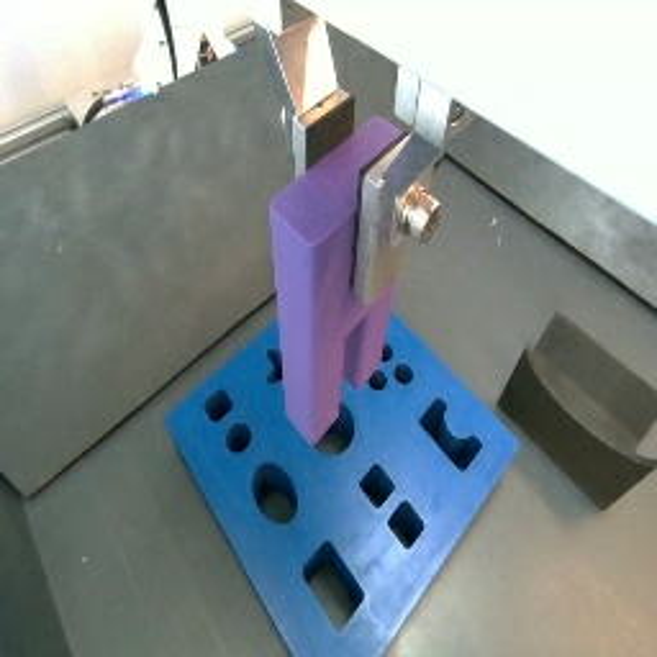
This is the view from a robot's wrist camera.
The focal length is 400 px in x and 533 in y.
- sensor-to-blue block @ <347, 501> distance (inches): 13.1
- depth of the surface at <406, 532> (inches): 13.9
- depth reading for the surface at <193, 519> (inches): 14.7
